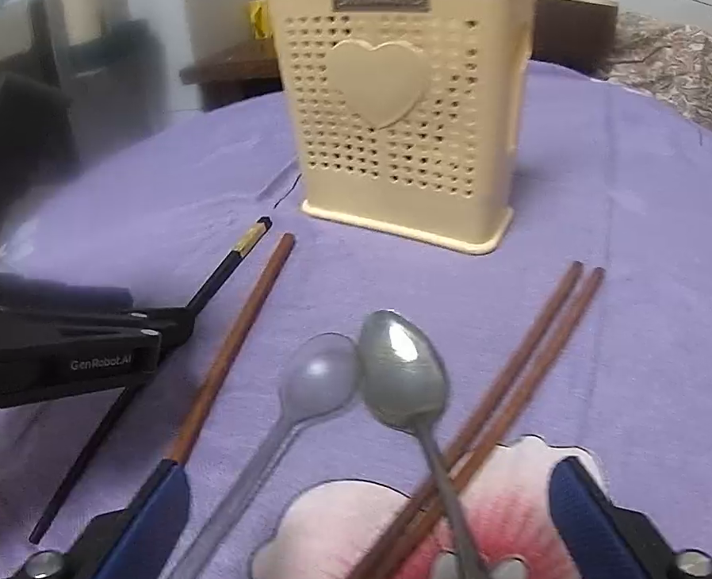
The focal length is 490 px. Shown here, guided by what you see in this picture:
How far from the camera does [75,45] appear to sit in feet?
2.408

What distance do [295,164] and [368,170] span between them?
0.384 feet

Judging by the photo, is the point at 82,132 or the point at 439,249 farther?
the point at 82,132

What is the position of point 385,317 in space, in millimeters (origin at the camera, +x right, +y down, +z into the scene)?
(13, 12, 213)

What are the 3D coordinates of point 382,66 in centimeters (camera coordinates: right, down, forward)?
(1.3, -11.5, 23.1)

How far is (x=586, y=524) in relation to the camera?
0.279ft

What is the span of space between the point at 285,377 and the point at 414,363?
2.23 inches

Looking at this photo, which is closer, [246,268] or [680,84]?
[246,268]

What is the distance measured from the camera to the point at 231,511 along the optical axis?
16.3 cm

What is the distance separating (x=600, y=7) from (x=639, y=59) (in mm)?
138

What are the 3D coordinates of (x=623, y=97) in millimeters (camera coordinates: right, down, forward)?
(315, -236, 486)

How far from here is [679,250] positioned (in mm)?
268

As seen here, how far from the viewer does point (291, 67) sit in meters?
0.259

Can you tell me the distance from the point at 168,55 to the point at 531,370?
1052mm

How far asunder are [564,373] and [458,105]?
0.138 m

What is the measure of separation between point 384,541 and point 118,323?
12.7 centimetres

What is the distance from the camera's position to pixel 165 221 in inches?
13.18

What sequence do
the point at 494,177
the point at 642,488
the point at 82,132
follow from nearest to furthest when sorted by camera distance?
1. the point at 642,488
2. the point at 494,177
3. the point at 82,132

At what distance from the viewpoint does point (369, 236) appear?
0.971 ft

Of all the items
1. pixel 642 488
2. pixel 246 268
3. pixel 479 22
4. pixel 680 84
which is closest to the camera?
pixel 642 488

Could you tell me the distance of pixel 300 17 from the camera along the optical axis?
234 millimetres

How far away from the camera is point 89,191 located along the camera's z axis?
40.5cm

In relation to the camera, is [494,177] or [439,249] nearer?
[494,177]
